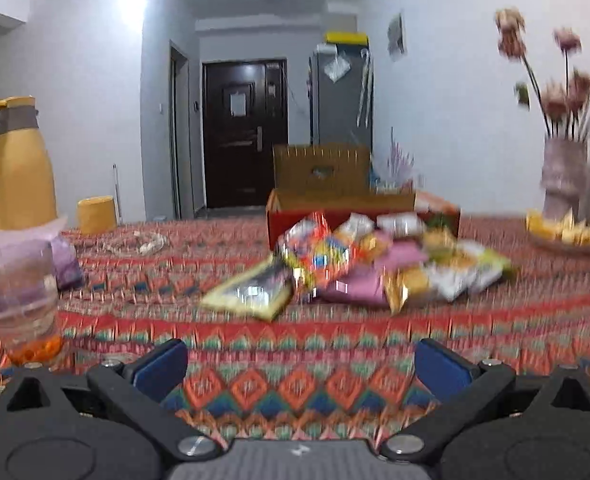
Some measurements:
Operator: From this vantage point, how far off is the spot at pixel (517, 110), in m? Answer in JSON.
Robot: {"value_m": 1.050}
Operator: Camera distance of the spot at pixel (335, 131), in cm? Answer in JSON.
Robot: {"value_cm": 318.0}
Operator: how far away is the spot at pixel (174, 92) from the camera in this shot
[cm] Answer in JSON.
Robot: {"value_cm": 369.2}
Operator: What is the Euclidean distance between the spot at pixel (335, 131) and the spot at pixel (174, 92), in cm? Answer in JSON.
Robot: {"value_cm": 195.2}
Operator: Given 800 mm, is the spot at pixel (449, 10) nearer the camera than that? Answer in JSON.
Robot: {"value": false}
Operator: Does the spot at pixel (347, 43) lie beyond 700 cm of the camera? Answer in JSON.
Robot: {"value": false}
